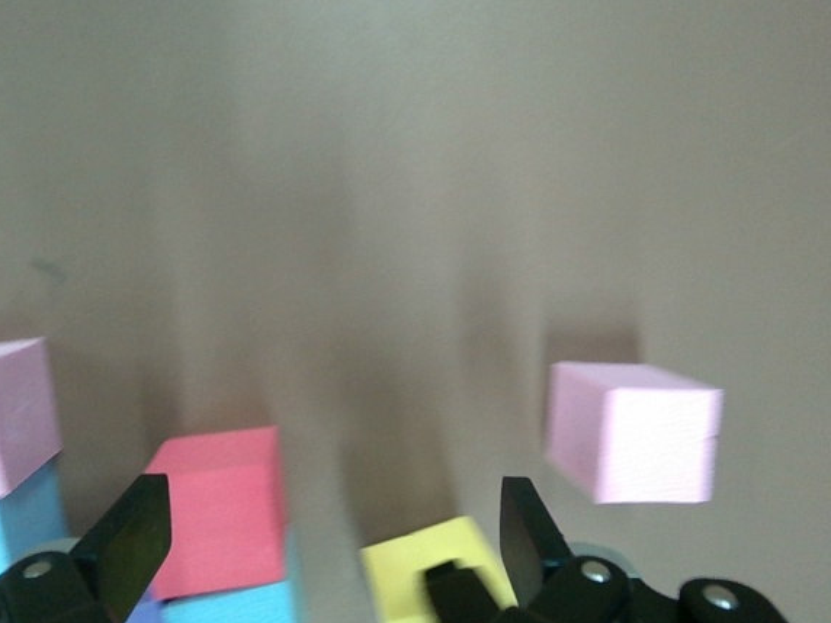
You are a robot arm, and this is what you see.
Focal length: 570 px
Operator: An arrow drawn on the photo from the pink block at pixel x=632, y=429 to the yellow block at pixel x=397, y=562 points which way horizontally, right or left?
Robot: left
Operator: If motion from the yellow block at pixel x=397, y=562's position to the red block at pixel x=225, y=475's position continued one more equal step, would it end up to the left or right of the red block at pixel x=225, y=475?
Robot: left
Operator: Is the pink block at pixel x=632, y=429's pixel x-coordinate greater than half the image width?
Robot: yes
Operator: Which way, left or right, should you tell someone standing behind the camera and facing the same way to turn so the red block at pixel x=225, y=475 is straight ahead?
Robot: left
